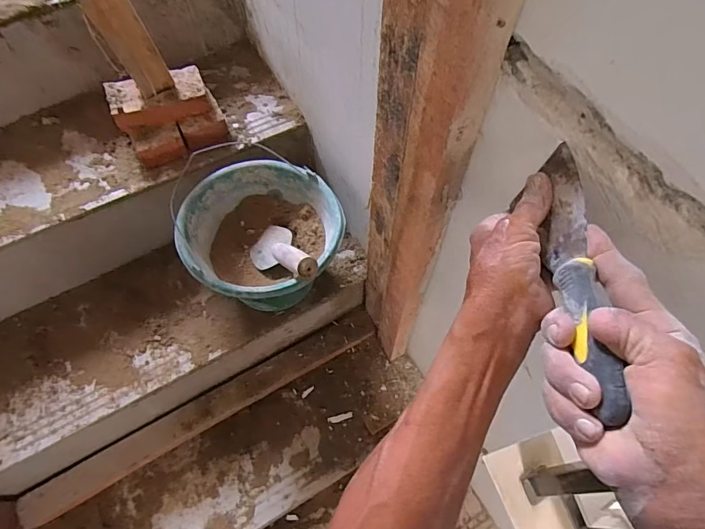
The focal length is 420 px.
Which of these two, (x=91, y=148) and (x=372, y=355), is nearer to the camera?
(x=91, y=148)

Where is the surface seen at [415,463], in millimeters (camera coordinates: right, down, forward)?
(40, 129, 268)

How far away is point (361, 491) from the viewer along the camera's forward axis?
0.28 metres

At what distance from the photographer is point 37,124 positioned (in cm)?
77.7

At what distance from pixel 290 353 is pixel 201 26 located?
680 millimetres

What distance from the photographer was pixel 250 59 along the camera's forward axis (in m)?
0.90

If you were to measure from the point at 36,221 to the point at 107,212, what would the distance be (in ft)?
0.34

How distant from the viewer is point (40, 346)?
758 mm

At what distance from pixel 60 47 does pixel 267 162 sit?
41.7cm

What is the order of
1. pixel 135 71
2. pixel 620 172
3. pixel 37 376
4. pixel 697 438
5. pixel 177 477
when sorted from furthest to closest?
pixel 177 477 > pixel 37 376 > pixel 135 71 > pixel 620 172 > pixel 697 438

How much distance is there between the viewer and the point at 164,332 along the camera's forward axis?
76.6cm

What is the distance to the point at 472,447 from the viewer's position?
280 mm

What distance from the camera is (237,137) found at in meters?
0.79

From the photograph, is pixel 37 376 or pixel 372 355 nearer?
pixel 37 376

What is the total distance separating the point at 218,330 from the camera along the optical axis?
771 mm

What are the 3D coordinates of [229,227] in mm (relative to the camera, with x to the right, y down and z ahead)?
(-229, -69, 775)

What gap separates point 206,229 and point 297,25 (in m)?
0.36

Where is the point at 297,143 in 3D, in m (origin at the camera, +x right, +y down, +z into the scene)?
(-0.111, -0.238, 0.838)

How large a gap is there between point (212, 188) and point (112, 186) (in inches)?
6.75

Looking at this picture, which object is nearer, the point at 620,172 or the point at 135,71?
the point at 620,172

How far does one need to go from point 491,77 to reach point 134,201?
2.096 ft

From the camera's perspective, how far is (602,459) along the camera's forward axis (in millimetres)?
231

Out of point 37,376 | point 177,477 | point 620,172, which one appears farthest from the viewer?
point 177,477
